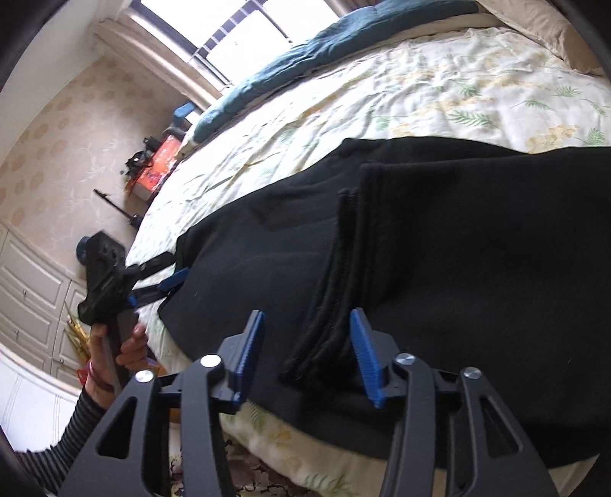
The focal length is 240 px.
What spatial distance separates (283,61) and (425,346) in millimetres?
912

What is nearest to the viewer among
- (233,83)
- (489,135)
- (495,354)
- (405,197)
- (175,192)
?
(495,354)

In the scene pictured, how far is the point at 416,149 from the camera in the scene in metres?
0.153

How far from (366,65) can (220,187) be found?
1.452 ft

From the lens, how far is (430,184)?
0.384ft

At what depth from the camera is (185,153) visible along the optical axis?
1.138m

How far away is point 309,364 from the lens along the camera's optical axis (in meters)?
0.123

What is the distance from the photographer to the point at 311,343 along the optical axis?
13.0 centimetres

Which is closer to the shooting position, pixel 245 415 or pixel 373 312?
pixel 373 312

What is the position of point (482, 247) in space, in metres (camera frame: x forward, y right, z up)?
(0.098, 0.091, 0.005)

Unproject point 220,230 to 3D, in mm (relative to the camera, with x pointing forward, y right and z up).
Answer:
(297, -117, 35)

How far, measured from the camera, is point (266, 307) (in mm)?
180

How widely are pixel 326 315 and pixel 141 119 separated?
8.734 feet

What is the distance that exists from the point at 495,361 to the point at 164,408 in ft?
0.453

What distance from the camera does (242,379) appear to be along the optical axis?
0.236 feet

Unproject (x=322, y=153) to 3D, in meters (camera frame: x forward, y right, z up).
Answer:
(0.297, 0.018, 0.140)

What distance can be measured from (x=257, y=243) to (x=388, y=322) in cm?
15.8

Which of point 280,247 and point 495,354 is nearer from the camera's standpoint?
point 495,354

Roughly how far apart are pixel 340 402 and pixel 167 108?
109.54 inches

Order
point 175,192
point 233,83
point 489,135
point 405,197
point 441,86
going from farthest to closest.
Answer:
1. point 233,83
2. point 175,192
3. point 441,86
4. point 489,135
5. point 405,197

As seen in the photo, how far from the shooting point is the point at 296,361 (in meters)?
0.125

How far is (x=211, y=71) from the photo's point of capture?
1490 millimetres

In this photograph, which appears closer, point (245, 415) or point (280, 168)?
point (245, 415)
